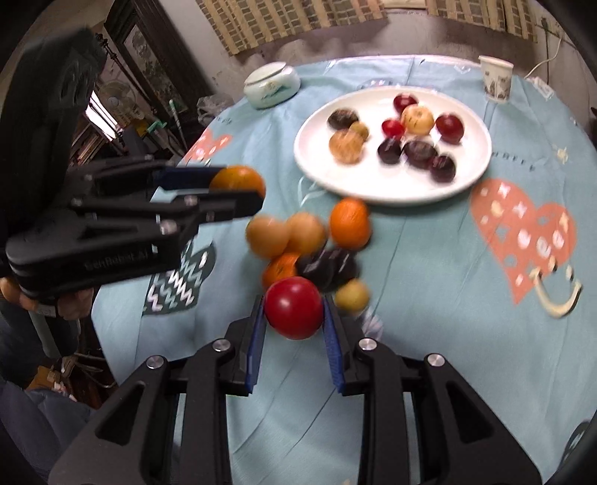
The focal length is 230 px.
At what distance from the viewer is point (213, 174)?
0.500 feet

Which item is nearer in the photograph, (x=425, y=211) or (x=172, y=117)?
(x=425, y=211)

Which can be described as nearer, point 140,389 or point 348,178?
point 140,389

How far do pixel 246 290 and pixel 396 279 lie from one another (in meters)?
0.148

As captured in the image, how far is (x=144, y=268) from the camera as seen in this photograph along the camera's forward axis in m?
0.071

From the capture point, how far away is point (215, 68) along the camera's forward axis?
45.03 inches

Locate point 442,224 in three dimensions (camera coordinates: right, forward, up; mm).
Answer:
(140, 186, 18)

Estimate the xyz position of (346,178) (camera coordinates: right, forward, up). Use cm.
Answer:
(5.8, 25.2, 7.6)

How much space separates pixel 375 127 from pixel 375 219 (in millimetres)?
162

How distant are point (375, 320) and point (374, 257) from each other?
5.7 cm

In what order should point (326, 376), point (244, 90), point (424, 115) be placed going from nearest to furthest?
point (326, 376) → point (424, 115) → point (244, 90)

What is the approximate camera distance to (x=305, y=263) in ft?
0.565

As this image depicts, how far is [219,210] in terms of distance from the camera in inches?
4.34

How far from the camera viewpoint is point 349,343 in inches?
3.10

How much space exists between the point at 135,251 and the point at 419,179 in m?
0.250

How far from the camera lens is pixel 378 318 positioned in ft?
0.567

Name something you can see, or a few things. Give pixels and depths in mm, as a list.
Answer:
- red tomato (294, 307): 102 mm

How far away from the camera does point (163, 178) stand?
0.435 feet
